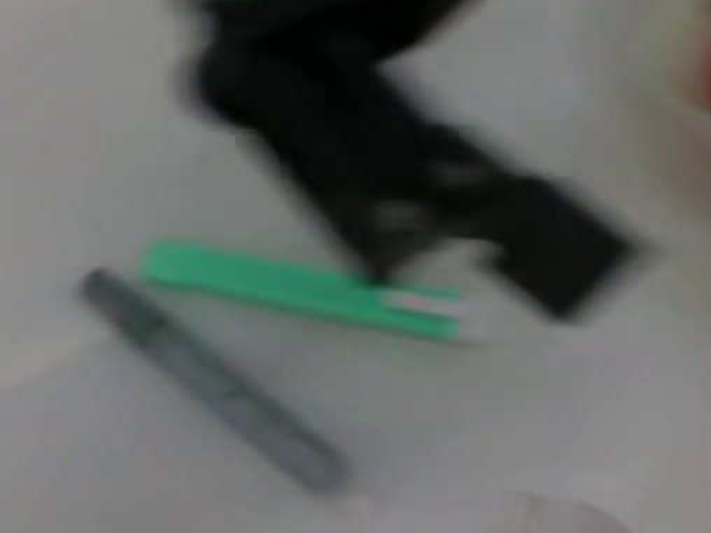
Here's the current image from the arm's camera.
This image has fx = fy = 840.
From the viewpoint of this shot, is the spot at pixel <701, 252> under 10cm away? Write 1 for yes and 0 for no.

0

How far does the camera sit from the spot at pixel <16, 98> in cm? Digits only.

33.4

distance from the spot at pixel <651, 139> to the spot at pixel <196, 133> in cm? Digits only.

16.9

Say which is more distant from the camera: the spot at pixel <196, 133> or the spot at pixel <525, 432>.

spot at pixel <196, 133>

Measure how far the spot at pixel <525, 432> and the spot at pixel <644, 175> are from each other. Report lengths in cm. Digits only.

10.4

The spot at pixel <701, 252> to the spot at pixel <16, 98>, how far in cm? Digits only.

26.1

So how far away from us is the spot at pixel <651, 139> in this picture in cm? Digits only.

30.7

From the camera, how far is the spot at pixel <160, 190> in cm? Digits only.

31.4

